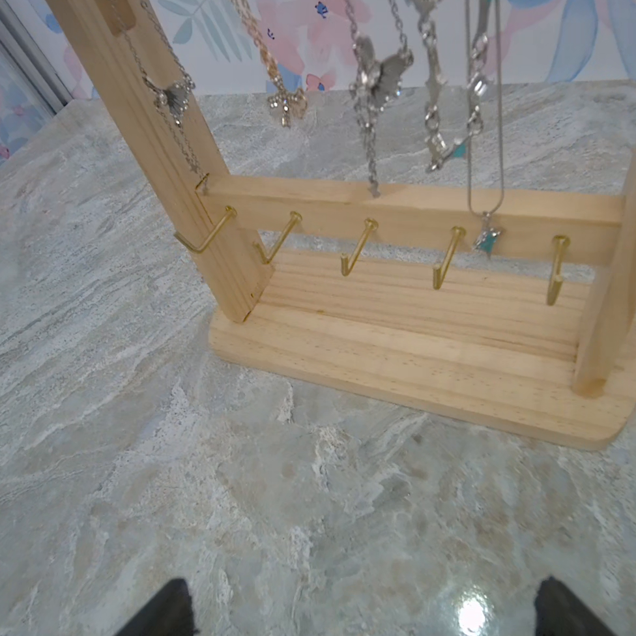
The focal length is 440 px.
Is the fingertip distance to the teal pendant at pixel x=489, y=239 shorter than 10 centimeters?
nope

